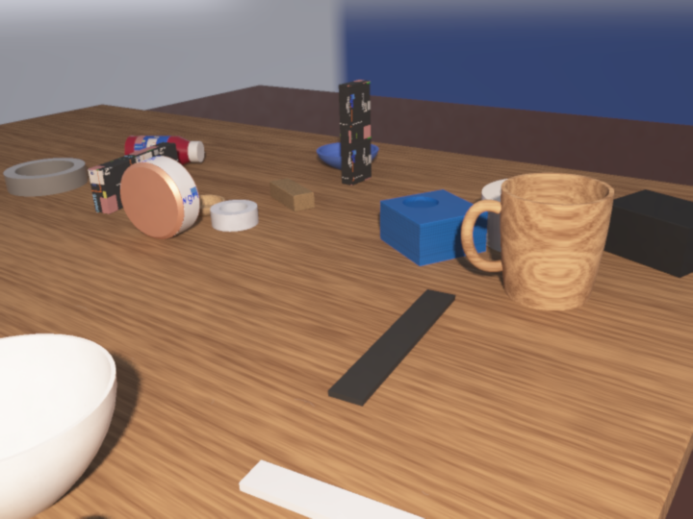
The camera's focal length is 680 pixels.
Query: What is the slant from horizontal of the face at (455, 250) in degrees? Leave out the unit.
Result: 90
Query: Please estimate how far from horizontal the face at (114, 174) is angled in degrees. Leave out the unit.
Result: 90
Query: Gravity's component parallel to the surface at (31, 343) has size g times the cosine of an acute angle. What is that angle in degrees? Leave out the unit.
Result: 4
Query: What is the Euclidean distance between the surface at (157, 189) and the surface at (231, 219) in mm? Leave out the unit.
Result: 86
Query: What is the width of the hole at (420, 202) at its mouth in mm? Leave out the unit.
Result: 37
